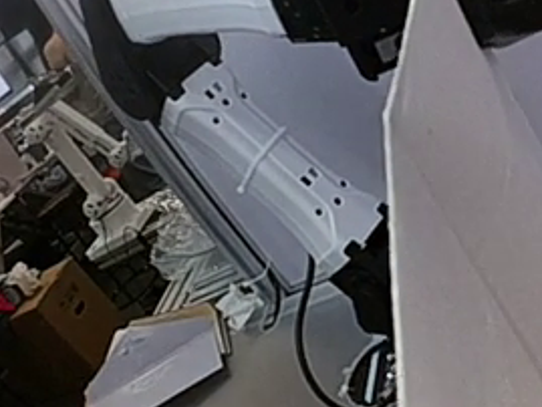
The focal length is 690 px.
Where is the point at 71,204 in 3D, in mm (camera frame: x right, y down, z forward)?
(-1040, 25, 3485)

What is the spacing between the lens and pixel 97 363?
9.796 ft

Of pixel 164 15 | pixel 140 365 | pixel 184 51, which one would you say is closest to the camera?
pixel 164 15

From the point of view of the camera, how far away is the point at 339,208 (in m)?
0.54

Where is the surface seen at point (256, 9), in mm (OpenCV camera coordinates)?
(-10, -112, 389)

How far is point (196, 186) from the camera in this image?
2.720ft

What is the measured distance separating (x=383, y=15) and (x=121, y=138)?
120.2 centimetres

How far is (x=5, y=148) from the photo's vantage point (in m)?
3.88

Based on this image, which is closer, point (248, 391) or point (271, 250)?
point (248, 391)

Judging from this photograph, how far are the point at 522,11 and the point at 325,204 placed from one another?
0.34 meters

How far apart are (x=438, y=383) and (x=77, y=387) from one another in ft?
10.62

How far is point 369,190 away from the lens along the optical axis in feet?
2.57

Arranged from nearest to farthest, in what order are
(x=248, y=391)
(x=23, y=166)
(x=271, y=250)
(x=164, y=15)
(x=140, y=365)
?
(x=164, y=15), (x=248, y=391), (x=271, y=250), (x=140, y=365), (x=23, y=166)

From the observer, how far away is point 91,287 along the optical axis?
3.25m

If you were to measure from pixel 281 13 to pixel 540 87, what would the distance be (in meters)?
0.39

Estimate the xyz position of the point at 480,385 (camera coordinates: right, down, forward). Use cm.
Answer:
(2.8, 2.6, 9.1)

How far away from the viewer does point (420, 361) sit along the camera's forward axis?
78 mm

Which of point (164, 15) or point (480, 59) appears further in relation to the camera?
point (164, 15)

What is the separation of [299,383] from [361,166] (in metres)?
0.25

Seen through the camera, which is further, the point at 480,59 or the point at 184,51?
the point at 184,51

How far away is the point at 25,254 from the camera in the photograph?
11.588 feet

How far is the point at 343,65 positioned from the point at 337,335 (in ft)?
0.96

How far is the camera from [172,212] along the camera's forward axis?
1181 mm
